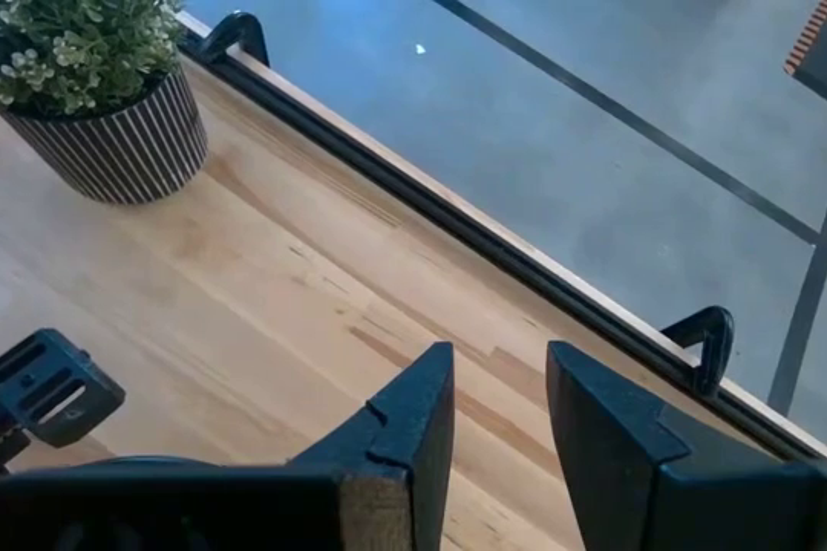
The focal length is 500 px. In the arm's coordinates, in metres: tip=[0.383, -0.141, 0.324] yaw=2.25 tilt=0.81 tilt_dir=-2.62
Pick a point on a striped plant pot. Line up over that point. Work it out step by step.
Striped plant pot: at (124, 153)
Spot straight below the gripper: (407, 470)
Offset right in the image ≈ -0.241 m
Offset up in the image ≈ 0.225 m
Image right, in the arm's axes = (cos(yaw), sin(yaw)) = (cos(2.25), sin(2.25)) = (-0.628, 0.778)
Image up, in the arm's axes = (-sin(yaw), cos(yaw)) = (-0.778, -0.628)
Move = offset right × image right + offset up × image up = -0.241 × (-0.628, 0.778) + 0.225 × (-0.778, -0.628) = (-0.024, -0.329) m
Target = tip + move = (0.383, -0.141) + (-0.024, -0.329) = (0.359, -0.470) m
Length of the move = √((-0.024)² + (-0.329)²) = 0.330 m
Lined up before moving (within 0.02 m)? 0.330 ≥ 0.02, so no
